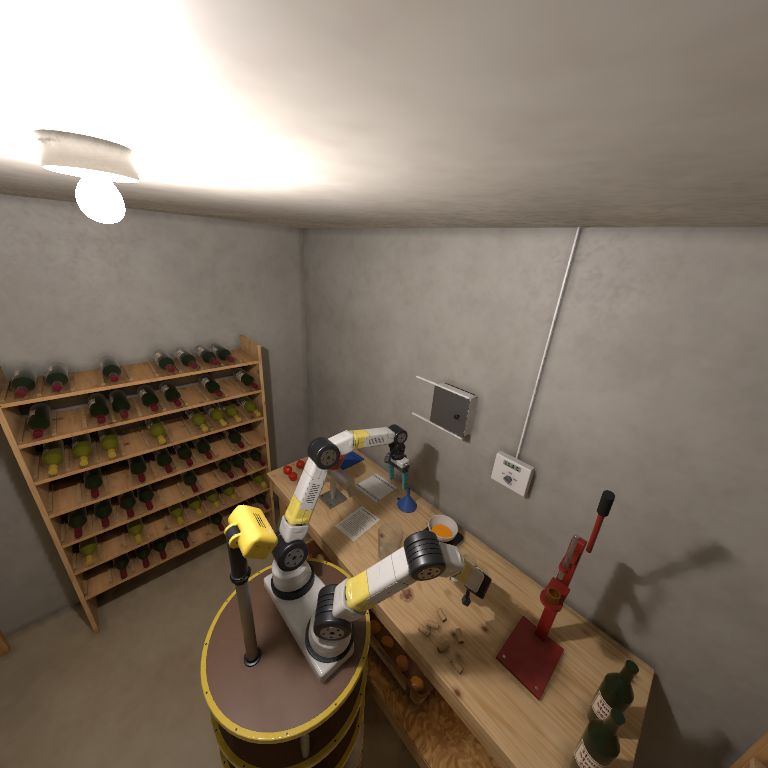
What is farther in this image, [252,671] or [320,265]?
[320,265]

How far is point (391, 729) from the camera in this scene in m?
1.579

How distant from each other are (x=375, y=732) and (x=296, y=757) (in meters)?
0.792

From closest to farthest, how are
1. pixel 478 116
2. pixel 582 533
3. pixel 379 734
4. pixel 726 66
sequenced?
pixel 726 66 → pixel 478 116 → pixel 582 533 → pixel 379 734

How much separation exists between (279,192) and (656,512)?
1494 mm

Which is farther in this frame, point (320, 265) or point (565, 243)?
point (320, 265)

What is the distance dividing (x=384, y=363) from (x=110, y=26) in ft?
5.635

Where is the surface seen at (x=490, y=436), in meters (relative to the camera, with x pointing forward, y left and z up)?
(1.469, -0.492, -0.243)

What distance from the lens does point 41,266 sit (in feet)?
4.802

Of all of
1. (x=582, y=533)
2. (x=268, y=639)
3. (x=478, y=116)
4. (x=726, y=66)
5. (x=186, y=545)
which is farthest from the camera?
(x=186, y=545)

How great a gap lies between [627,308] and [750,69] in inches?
38.24

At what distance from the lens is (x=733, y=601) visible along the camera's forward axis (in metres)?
0.964

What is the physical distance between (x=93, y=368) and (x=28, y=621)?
1589 mm

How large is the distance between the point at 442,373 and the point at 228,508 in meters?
1.973

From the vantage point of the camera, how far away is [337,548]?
154.6 centimetres

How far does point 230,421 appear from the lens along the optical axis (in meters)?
2.072

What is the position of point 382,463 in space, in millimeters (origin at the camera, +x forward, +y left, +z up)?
(2136, 10, -534)

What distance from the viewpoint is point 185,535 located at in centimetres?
212.0

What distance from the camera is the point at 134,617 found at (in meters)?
1.965

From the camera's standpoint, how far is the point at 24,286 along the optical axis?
1.449 metres

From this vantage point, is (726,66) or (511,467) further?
(511,467)

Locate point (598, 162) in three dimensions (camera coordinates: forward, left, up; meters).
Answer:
(0.386, -0.260, 0.269)

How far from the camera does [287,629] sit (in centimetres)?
115.3
